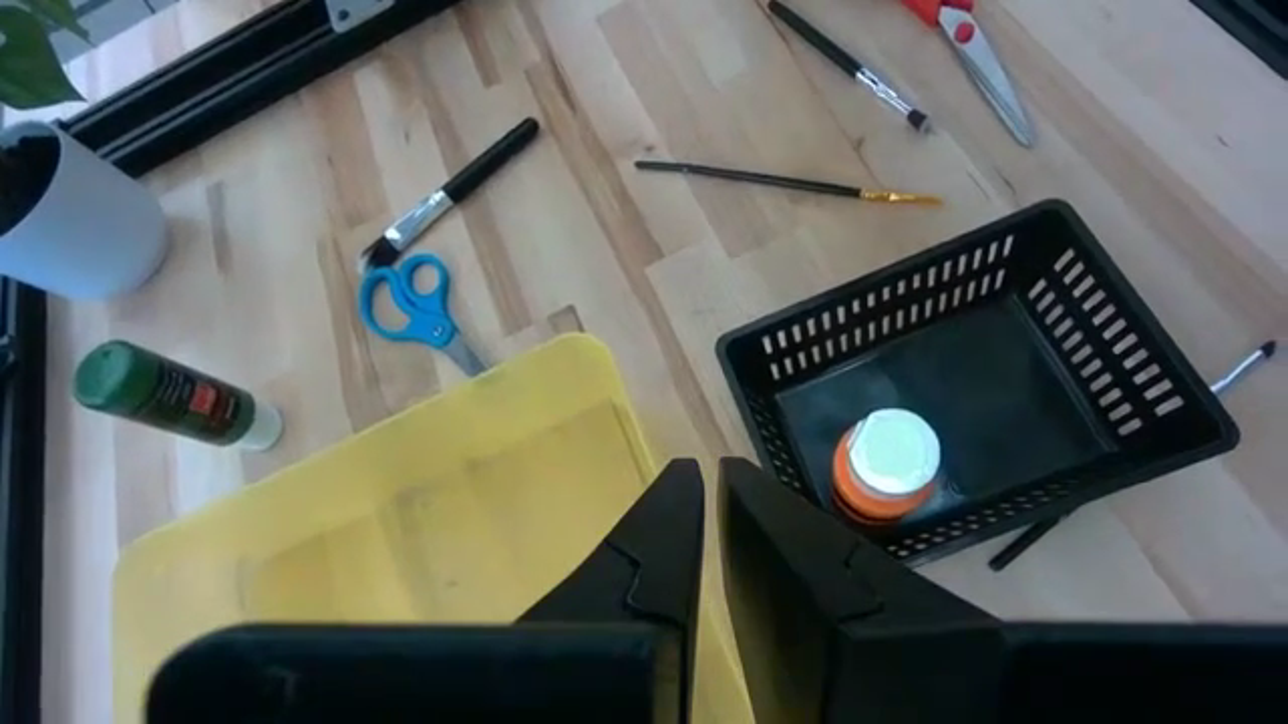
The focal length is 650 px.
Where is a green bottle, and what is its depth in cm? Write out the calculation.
Pixel: (174, 395)
Edge pixels: (168, 430), (187, 367)
Span in the image = √((187 − 168)² + (430 − 367)²) = 66 px
Real span ≈ 3.3 cm
Depth = focal length × real span / span in the image = 650 × 3.3 / 66 = 32.5 cm
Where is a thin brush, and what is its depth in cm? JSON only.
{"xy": [783, 182], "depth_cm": 35.6}
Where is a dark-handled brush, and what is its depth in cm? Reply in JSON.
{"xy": [453, 186], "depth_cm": 40.4}
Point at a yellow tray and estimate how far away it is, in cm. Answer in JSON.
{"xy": [403, 525], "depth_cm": 34.2}
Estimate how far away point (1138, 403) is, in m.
0.255
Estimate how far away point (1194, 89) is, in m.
0.321
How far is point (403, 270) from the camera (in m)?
0.395
